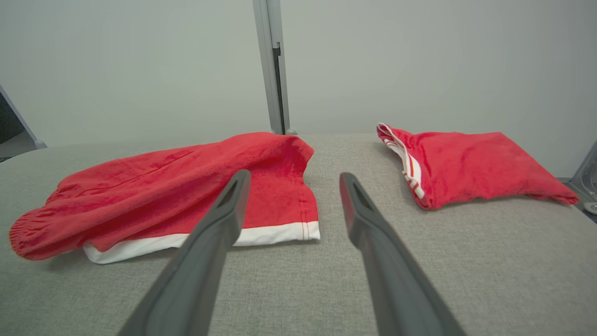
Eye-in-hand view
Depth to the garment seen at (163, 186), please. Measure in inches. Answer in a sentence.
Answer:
The garment seen at (163, 186) appears at a camera distance of 9 inches.
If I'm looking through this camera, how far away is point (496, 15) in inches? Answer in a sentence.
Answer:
Point (496, 15) sits 21 inches from the camera.
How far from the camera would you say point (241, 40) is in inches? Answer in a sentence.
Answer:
Relative to the camera, point (241, 40) sits at a depth of 24 inches.
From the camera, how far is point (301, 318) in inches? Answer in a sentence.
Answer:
The estimated depth of point (301, 318) from the camera is 7 inches.
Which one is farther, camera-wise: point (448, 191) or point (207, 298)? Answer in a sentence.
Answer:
In this photo, of point (448, 191) and point (207, 298), the more distant one is point (448, 191).
